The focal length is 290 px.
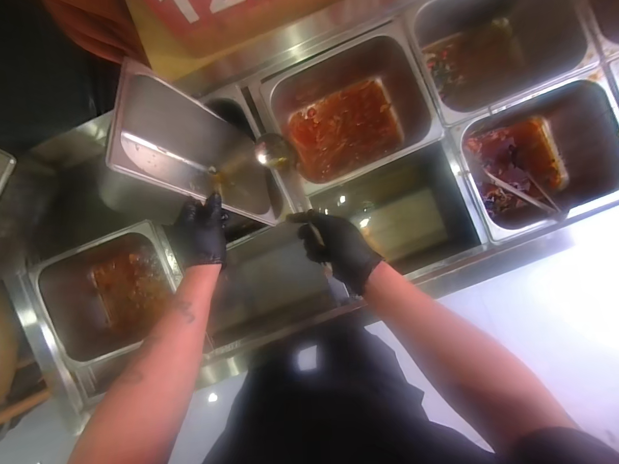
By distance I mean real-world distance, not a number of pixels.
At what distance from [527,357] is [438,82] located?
93.43 inches

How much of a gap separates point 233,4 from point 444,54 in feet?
1.636

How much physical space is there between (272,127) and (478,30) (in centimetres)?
53.4

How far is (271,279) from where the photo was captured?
778 millimetres

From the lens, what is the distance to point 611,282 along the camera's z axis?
1.628 metres

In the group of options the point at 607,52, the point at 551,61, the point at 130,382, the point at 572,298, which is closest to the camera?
the point at 130,382

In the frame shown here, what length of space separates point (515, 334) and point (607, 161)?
2064mm

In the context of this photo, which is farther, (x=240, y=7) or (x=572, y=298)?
(x=572, y=298)

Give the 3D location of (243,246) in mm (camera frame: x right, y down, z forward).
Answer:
(-175, 37, 763)

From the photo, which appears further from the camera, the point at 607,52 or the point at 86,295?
the point at 86,295

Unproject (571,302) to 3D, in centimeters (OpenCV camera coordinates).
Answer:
(168.8, 45.5, 184.7)

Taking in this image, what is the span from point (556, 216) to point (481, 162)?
0.203 meters

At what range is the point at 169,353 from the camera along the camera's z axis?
0.364 meters

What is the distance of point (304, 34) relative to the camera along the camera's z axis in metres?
0.666

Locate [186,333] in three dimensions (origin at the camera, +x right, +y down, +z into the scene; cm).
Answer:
(-16.6, 13.6, 38.7)

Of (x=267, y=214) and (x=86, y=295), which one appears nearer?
(x=267, y=214)

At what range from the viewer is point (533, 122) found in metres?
0.684

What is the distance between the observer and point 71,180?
2.254 feet

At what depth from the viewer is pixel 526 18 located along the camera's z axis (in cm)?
62.5

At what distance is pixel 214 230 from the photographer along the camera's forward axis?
1.544 feet

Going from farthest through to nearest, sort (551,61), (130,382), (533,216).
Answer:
(533,216), (551,61), (130,382)

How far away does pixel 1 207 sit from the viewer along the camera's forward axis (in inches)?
20.95

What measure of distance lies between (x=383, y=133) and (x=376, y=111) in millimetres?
57
